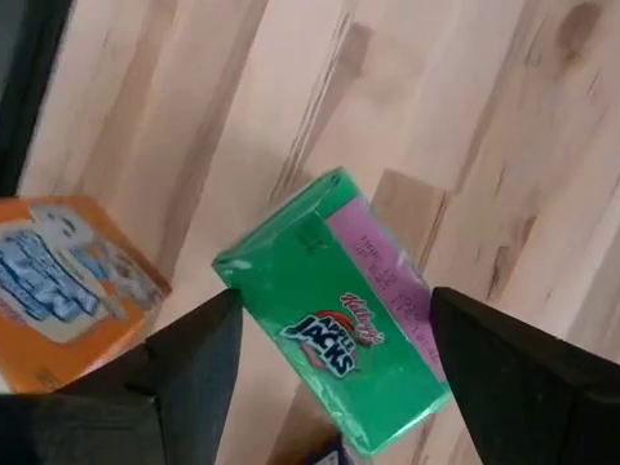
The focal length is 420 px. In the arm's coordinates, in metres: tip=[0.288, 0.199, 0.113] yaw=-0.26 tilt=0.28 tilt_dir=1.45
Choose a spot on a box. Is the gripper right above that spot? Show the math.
Box: at (23, 291)
Spot straight below the gripper: (343, 303)
Error right in the image ~ -0.106 m
Error up in the image ~ -0.005 m (measured in the arm's xy plane; from this camera angle, the point appears above the landing spot)
Image right, in the arm's axes = (cos(yaw), sin(yaw)) = (cos(-0.26), sin(-0.26)) = (0.966, -0.257)
Image up, in the arm's axes = (-sin(yaw), cos(yaw)) = (0.257, 0.966)
Move = error right * image right + error up * image up = -0.106 * (0.966, -0.257) + (-0.005) * (0.257, 0.966) = (-0.104, 0.022) m
New position = tip + move = (0.288, 0.199) + (-0.104, 0.022) = (0.184, 0.221) m
Distance to move = sqrt((-0.104)**2 + 0.022**2) = 0.106 m
Lined up (within 0.02 m)? 0.106 >= 0.02, so no
